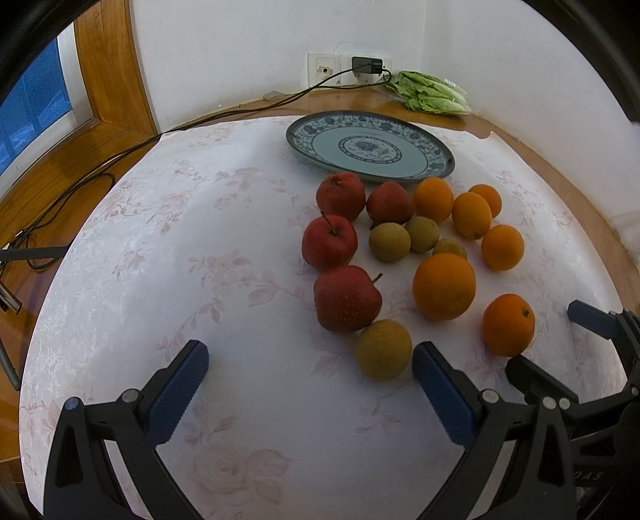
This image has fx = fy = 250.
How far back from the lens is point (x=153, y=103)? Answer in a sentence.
I'd estimate 0.285 metres.
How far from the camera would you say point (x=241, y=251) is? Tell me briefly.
0.149 metres from the camera.
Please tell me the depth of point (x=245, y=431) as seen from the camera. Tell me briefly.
Roughly 0.090 metres.
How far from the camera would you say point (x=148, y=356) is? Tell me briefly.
About 0.108 metres from the camera.
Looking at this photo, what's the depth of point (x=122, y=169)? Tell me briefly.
About 0.262 metres.
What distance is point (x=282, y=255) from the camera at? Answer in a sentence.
It's 0.148 metres away.
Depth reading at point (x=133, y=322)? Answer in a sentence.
That's 0.119 metres.
